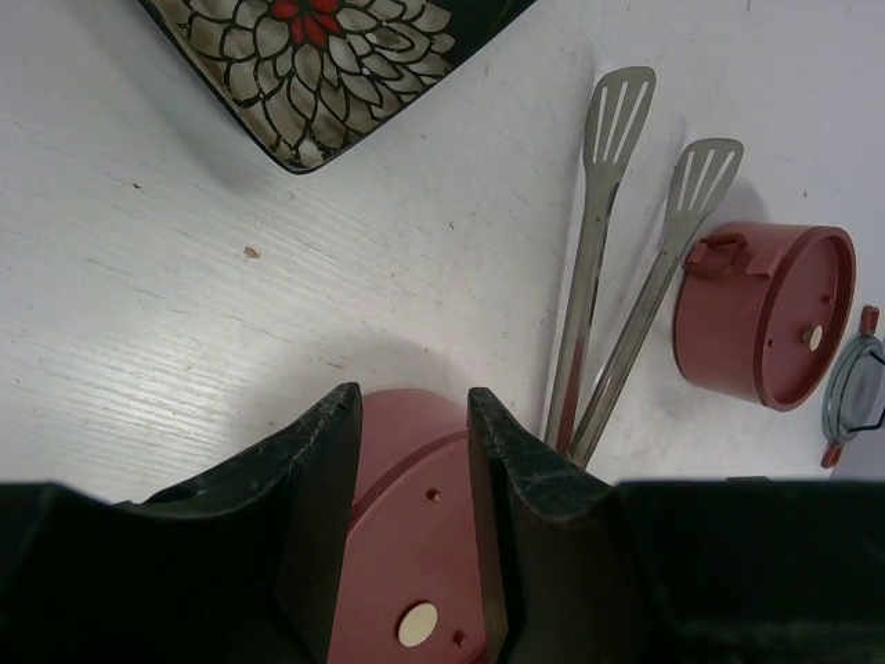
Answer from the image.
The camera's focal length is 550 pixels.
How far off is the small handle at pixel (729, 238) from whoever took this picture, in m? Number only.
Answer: 0.401
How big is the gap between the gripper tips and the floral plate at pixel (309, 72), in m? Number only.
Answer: 0.146
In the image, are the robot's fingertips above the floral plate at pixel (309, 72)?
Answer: no
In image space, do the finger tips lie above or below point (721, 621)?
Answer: above
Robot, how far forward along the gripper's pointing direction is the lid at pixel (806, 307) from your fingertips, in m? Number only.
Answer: 0.208
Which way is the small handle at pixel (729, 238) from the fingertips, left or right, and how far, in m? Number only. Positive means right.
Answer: 0.225
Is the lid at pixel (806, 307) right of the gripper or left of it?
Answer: right
